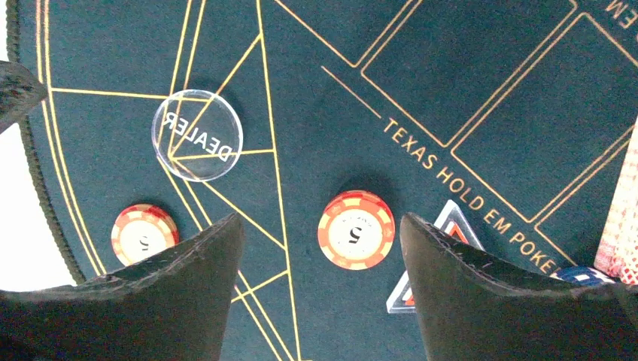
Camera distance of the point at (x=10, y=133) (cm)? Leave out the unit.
19.3
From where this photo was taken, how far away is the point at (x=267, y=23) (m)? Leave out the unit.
0.166
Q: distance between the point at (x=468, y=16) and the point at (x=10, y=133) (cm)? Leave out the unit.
26.6
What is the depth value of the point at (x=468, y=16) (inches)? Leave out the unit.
6.2
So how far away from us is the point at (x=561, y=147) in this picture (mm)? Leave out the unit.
166
